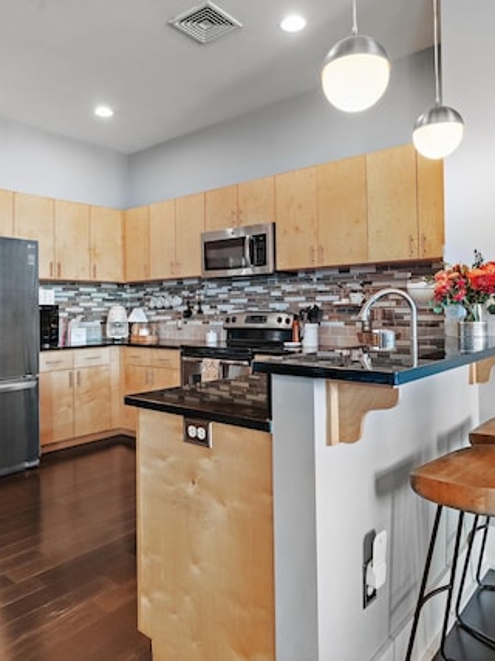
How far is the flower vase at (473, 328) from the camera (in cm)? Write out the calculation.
Edge pixels: (473, 304), (473, 351)
Physical size ≈ 20.4 cm
Size in the image = 351 − 304 = 47 px
Focal length ≈ 500 px
Depth = focal length × physical size / size in the image = 500 × 20.4 / 47 = 217.0 cm
